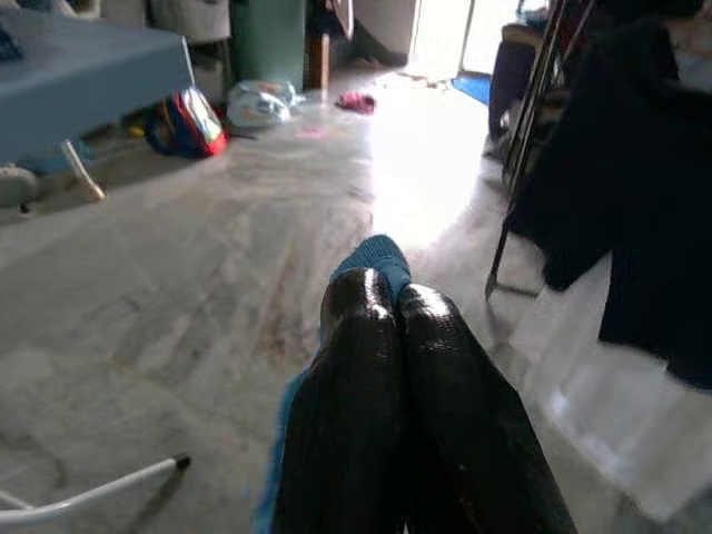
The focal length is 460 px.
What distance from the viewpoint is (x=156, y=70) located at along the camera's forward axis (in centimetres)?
38.8

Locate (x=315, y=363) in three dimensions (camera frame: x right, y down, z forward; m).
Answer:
(-0.007, 0.016, 0.073)

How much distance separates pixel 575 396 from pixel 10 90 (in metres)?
0.864

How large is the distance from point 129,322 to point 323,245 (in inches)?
20.99

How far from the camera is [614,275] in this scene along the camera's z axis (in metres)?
0.639

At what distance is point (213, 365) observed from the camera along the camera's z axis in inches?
37.06

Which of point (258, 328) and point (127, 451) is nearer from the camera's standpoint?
point (127, 451)

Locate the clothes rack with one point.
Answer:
(521, 148)

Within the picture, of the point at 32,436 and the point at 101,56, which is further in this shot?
the point at 32,436

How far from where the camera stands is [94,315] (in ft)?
3.343

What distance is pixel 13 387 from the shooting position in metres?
0.874

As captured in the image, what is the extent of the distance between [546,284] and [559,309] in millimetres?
53

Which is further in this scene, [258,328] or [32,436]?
[258,328]

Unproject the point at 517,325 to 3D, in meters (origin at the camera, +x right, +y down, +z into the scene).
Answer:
(0.389, 0.145, 1.099)

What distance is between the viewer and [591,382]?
2.503 feet

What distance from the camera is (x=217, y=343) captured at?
0.985m

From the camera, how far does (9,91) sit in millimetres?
288

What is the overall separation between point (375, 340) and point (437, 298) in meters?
0.018
